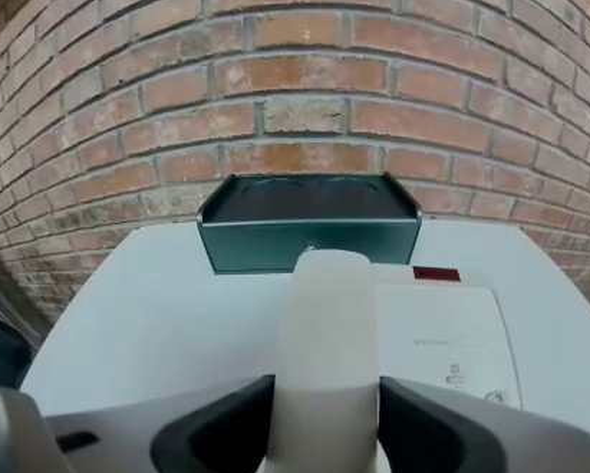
Between the white table at <142, 324> and the spot at pixel <253, 191>, the distance is 21.6 centimeters.
The white table at <142, 324> is at a depth of 21.6 centimeters.
Relative to the pale telephone handset at <329, 335>, the brick wall at <307, 78> is further back by 17.7 centimeters.
